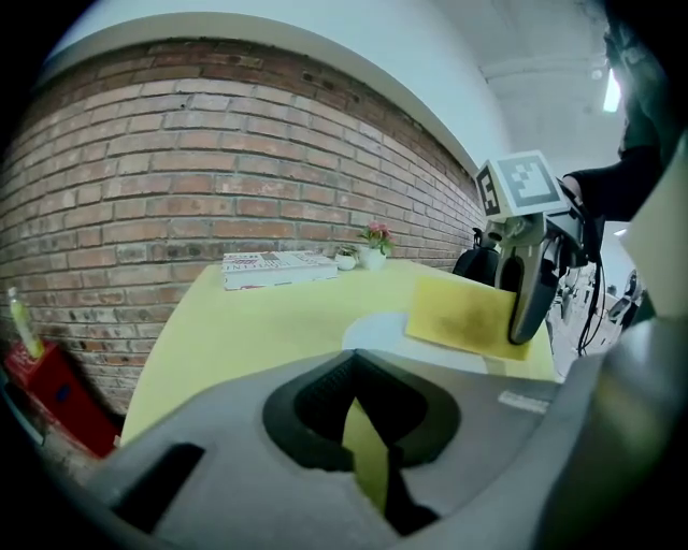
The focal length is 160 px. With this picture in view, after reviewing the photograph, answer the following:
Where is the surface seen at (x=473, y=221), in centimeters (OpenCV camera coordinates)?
(116.7, -47.8, 124.7)

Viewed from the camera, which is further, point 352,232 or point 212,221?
point 352,232

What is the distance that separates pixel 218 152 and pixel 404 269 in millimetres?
681

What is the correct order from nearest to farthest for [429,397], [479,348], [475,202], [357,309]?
[429,397]
[479,348]
[357,309]
[475,202]

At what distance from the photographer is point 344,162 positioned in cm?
49.2

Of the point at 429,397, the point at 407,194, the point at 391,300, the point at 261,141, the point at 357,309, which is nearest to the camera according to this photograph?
the point at 429,397

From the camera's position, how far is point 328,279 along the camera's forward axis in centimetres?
37.1

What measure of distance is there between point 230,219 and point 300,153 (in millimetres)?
279

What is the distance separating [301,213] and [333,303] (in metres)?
0.334

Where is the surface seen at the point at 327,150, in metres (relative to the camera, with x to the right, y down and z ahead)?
(-0.065, -0.395, 0.448)

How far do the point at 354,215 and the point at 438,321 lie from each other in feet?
1.615

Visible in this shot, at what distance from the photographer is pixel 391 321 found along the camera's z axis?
8.19 inches

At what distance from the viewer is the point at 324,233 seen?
0.531 metres

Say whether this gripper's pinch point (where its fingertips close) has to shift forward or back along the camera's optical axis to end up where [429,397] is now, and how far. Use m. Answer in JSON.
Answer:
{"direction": "back", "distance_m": 0.063}

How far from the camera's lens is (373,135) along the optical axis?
0.511 meters

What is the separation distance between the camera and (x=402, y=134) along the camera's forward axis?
577 millimetres

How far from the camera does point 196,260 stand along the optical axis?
342 millimetres

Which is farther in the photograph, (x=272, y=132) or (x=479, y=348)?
(x=272, y=132)

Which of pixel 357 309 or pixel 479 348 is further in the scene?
pixel 357 309

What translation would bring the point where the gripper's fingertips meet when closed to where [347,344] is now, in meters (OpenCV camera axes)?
(-0.008, 0.019, 0.047)

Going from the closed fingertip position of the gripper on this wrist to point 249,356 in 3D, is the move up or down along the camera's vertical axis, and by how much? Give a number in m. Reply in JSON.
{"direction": "down", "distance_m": 0.025}

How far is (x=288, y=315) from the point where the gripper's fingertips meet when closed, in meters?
0.134

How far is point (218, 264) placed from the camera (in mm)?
363

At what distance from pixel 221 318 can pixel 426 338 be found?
25.5cm

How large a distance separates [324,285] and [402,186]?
608 mm

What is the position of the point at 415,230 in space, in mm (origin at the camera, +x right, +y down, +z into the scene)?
(351, -222, 790)

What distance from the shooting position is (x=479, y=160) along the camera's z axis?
787 mm
